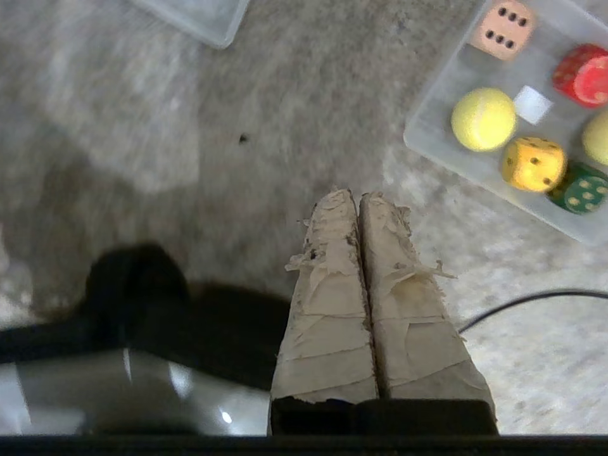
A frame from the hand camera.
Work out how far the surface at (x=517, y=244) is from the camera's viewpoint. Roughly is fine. 53 centimetres
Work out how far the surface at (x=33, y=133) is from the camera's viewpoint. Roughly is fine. 53 centimetres
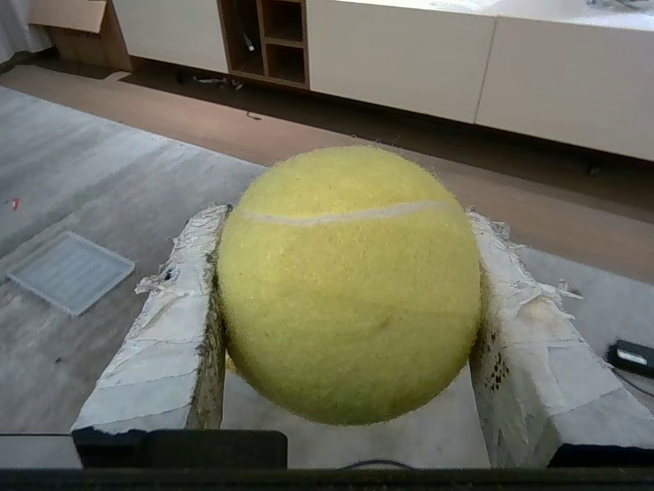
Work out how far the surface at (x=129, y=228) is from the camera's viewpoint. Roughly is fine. 116 centimetres
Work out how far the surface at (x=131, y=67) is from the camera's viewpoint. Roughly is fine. 204 centimetres
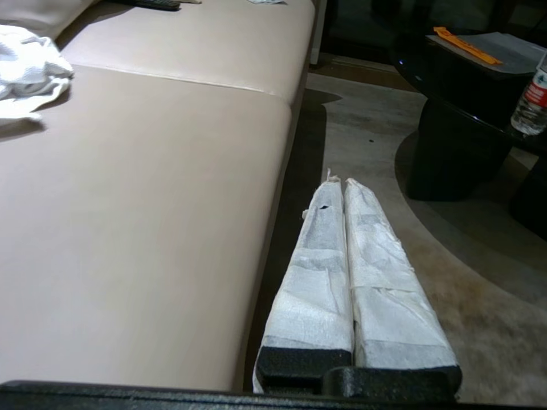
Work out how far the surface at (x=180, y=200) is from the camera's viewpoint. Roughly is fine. 46 centimetres
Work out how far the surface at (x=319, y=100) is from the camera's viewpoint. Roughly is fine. 171 centimetres
